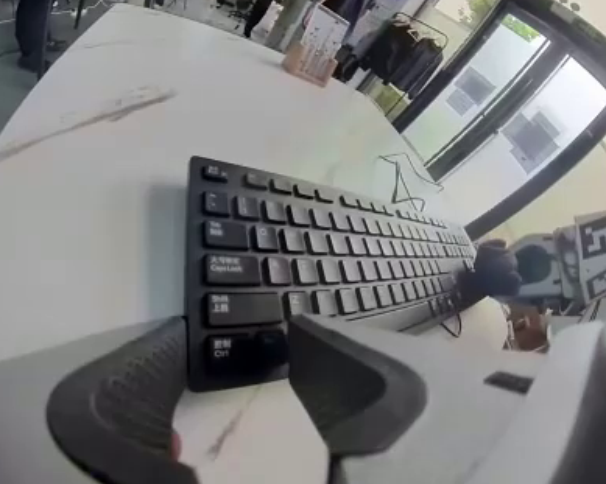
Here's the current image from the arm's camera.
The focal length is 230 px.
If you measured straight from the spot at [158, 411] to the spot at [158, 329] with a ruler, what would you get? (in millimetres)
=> 32 mm
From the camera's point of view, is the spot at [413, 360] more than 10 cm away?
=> Nope
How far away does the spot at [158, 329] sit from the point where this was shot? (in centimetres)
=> 8.0 cm
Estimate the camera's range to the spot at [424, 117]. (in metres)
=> 2.623 m
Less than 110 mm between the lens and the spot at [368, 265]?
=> Nope
